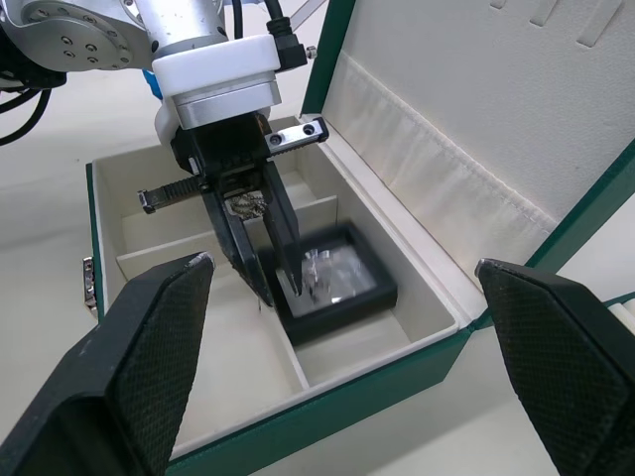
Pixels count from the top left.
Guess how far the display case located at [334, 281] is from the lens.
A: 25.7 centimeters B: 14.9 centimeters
A
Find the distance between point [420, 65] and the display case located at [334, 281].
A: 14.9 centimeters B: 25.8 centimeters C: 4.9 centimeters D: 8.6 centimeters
A
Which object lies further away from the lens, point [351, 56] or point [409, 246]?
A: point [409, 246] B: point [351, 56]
B
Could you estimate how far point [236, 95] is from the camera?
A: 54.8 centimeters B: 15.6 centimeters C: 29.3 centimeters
B
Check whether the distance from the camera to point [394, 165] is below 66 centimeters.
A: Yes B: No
A
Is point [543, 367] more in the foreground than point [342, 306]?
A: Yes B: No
A
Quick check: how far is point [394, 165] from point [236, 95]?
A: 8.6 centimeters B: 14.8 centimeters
B
